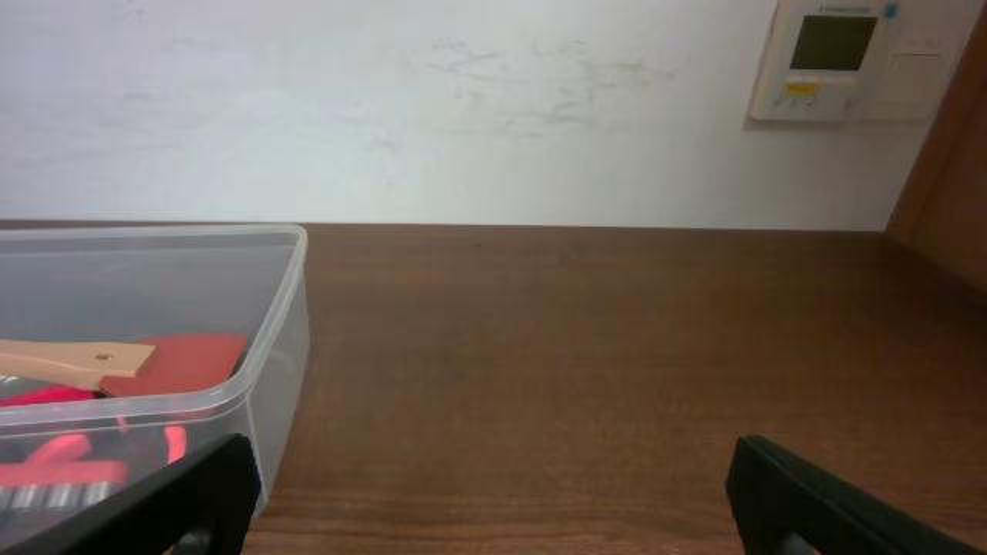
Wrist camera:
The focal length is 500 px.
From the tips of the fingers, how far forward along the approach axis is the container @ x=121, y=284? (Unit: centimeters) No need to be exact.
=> 25
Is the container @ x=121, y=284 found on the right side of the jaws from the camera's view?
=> No
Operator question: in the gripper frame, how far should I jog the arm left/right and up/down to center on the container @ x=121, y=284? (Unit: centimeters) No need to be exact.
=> 27 to the left and 8 down
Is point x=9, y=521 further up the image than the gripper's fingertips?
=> No
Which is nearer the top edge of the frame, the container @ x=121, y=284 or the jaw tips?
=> The container @ x=121, y=284
